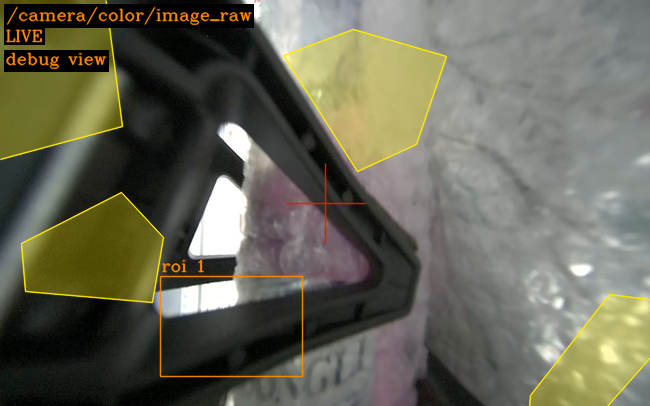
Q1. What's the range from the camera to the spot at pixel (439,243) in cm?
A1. Approx. 8.6 cm.

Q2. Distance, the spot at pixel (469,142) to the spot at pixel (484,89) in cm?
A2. Approx. 1.7 cm.

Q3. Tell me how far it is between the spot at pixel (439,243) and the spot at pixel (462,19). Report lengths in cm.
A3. Approx. 7.8 cm.

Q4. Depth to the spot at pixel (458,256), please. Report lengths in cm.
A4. Approx. 8.1 cm.

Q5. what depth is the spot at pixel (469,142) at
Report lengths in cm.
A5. Approx. 8.1 cm.

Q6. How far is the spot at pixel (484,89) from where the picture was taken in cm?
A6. Approx. 7.8 cm.

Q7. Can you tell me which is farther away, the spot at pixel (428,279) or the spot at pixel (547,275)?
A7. The spot at pixel (428,279).

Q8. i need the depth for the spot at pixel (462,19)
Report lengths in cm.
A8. Approx. 8.5 cm.

